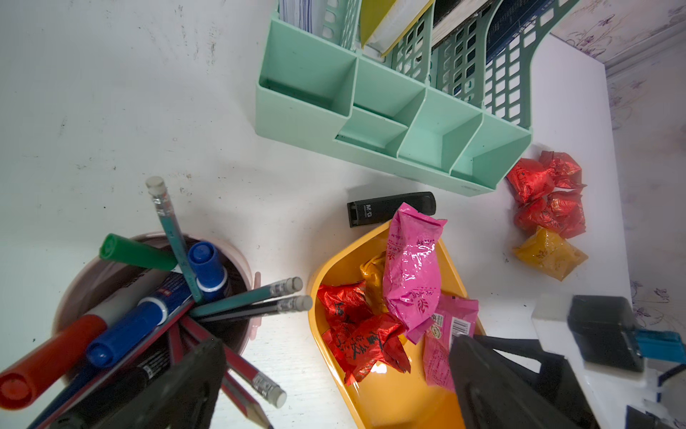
What's the distance to the pink pen cup at [77, 283] from the camera position? Reply in plain English.

The camera is separated from the pink pen cup at [77, 283] by 12.6 centimeters.

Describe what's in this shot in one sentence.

A white tabletop seen from above holds a cup of markers and pencils, a mint green desk organizer, a small black stick-like device, and an orange-yellow tray of wrapped sweets, with more sweets off to the right.

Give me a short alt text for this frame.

Wrapped sweets and stationery on a white desk

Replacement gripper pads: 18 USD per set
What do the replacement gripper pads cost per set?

18 USD

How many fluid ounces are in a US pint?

There are 16 US fluid ounces in a US pint.

Compute the lateral displacement of the pink pen cup at [77, 283] from the center of the fingertips. Reply in plain English.

The TCP must translate sideways to align with the pink pen cup at [77, 283], by 13.8 centimeters left.

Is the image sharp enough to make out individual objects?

Yes, mostly sharp

